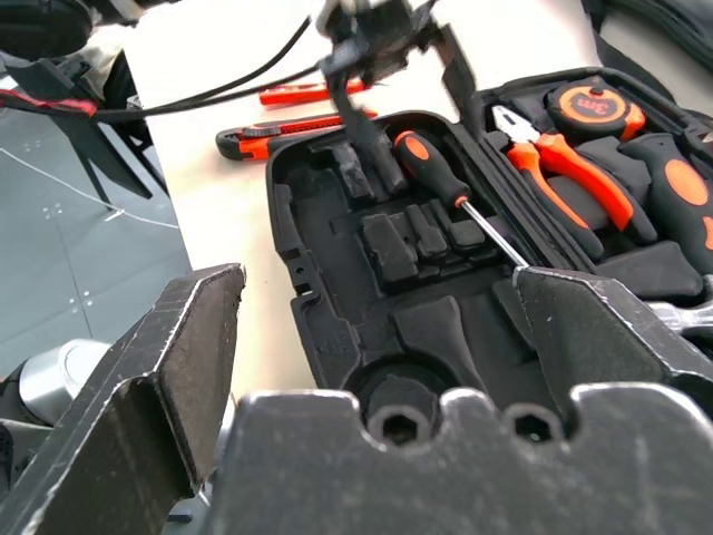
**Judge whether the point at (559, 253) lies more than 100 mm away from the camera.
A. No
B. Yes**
B

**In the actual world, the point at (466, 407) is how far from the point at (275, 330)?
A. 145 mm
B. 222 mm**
B

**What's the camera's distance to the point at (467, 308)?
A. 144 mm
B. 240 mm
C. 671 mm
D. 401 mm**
B

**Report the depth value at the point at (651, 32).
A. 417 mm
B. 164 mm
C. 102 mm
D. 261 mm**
A

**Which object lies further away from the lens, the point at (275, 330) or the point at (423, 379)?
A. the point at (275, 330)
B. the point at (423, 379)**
A

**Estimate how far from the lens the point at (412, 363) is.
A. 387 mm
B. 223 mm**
B

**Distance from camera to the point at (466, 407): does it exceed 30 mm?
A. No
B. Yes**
B

